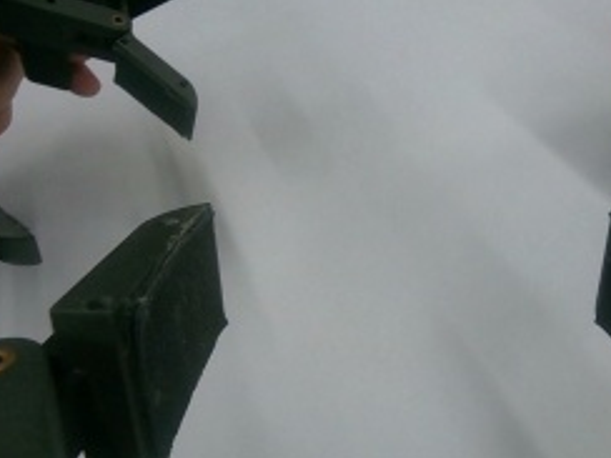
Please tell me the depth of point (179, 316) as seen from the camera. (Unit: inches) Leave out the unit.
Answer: 3.4
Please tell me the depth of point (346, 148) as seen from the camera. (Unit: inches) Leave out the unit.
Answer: 10.4
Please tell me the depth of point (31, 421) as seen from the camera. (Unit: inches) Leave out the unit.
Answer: 2.4
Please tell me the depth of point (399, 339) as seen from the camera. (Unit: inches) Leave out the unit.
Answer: 7.5
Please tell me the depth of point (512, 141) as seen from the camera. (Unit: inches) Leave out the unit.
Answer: 9.0
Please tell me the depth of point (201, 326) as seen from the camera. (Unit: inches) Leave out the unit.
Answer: 3.7
